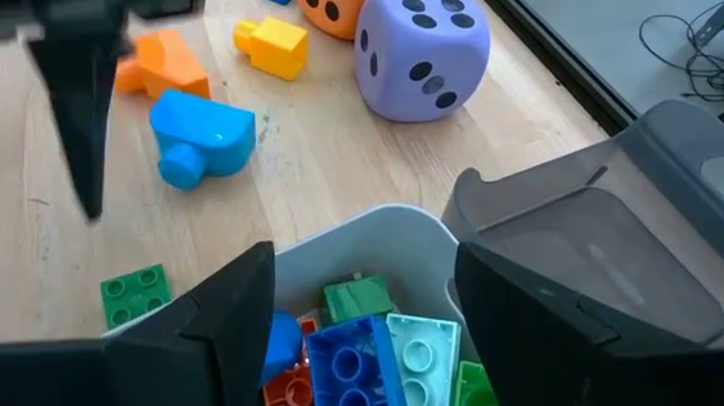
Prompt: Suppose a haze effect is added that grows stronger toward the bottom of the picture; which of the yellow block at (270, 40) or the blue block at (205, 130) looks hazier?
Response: The blue block

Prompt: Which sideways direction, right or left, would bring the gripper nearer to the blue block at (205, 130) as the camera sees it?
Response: Left

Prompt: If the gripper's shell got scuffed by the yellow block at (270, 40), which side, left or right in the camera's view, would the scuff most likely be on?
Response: Left

